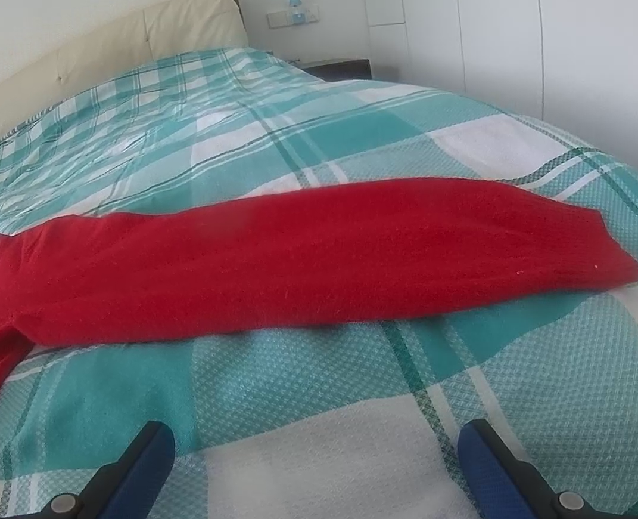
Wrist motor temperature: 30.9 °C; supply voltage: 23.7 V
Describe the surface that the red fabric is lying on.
It is lying on a bed covered with a teal and white plaid cover.
Please report the distance between the lens and the cream headboard at <100, 55>. [m] Use a full sentence.
The estimated depth of the cream headboard at <100, 55> from the camera is 1.216 m.
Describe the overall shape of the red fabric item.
It is a long, sleeve-like shape that narrows toward the right end.
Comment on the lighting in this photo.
The scene is lit by soft, fairly even light without harsh shadows.
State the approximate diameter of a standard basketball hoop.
A standard basketball hoop is about 46 centimetres (18 inches) in diameter.
So how far is the cream headboard at <100, 55> from the surface at <45, 501>? [m] Use a full sentence.
The straight-line distance between the cream headboard at <100, 55> and the surface at <45, 501> is 1.735 m.
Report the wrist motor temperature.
30.9 °C
